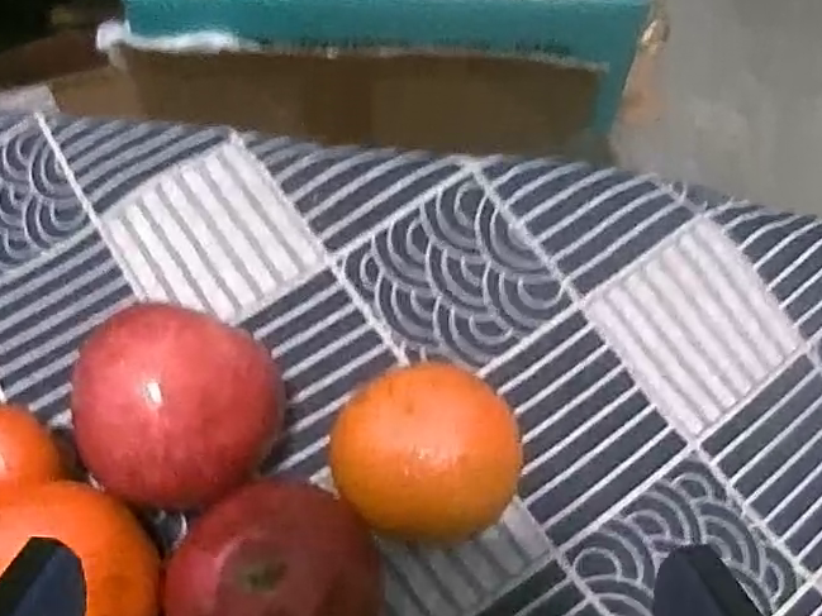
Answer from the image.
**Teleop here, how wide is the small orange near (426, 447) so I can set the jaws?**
6.1 centimetres

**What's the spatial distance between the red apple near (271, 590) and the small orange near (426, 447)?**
6.5 centimetres

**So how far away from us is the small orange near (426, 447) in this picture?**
24.0 centimetres

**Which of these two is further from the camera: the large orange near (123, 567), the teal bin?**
the teal bin

